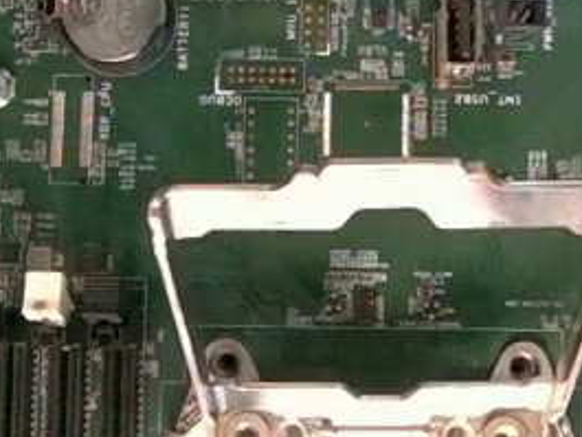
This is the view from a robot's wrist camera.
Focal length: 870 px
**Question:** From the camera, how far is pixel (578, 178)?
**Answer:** 16.5 centimetres, roughly.

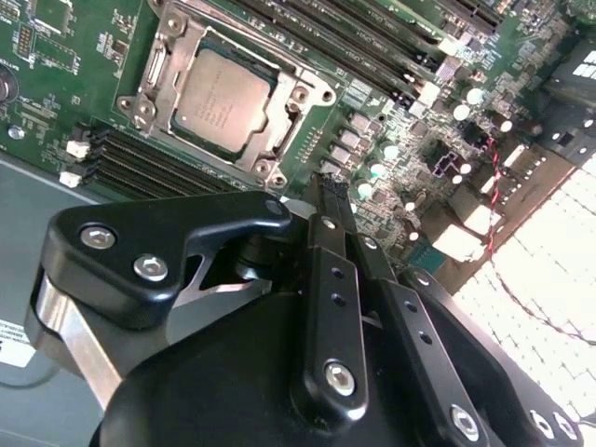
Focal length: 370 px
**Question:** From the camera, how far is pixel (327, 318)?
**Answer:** 7.6 centimetres, roughly.

